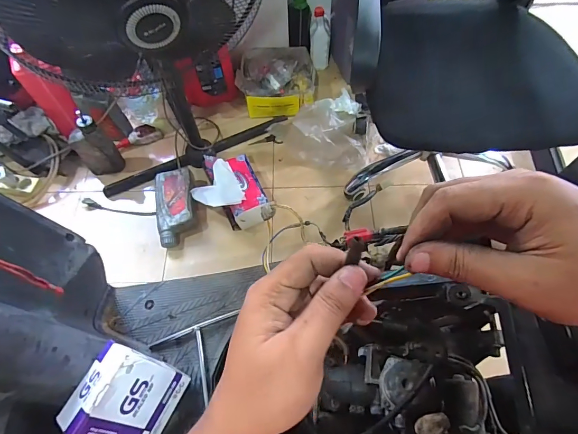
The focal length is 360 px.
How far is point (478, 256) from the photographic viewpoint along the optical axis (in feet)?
0.636

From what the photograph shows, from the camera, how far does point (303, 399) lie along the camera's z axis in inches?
7.95

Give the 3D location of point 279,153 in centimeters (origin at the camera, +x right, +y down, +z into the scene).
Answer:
(-3.1, -21.0, 120.2)

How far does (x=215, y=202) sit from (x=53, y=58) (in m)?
0.507

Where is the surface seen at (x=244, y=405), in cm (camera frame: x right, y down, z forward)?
(-2.5, 10.7, 20.7)

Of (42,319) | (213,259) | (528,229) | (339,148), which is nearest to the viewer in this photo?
(528,229)

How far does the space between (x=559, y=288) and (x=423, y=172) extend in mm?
1039

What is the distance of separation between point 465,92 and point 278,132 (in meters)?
0.593

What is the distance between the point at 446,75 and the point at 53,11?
2.391ft

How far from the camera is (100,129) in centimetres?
109.7

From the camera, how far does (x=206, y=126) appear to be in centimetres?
125.6

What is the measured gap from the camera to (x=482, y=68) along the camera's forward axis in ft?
2.617

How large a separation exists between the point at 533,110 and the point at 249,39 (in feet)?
3.088

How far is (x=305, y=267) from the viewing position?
0.229 metres

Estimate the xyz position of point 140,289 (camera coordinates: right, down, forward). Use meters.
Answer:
(-0.305, 0.149, 0.753)

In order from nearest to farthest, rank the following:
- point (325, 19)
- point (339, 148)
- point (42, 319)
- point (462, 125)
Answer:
point (42, 319) < point (462, 125) < point (339, 148) < point (325, 19)

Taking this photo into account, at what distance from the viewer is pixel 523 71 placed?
2.571 feet

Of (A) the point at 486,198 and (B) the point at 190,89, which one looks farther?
(B) the point at 190,89

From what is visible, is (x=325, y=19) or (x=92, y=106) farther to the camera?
(x=325, y=19)

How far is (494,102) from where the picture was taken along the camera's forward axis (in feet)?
2.582

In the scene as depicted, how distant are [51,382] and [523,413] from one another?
57.4 cm

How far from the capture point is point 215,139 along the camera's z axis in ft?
3.975

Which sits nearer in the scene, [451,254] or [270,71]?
[451,254]
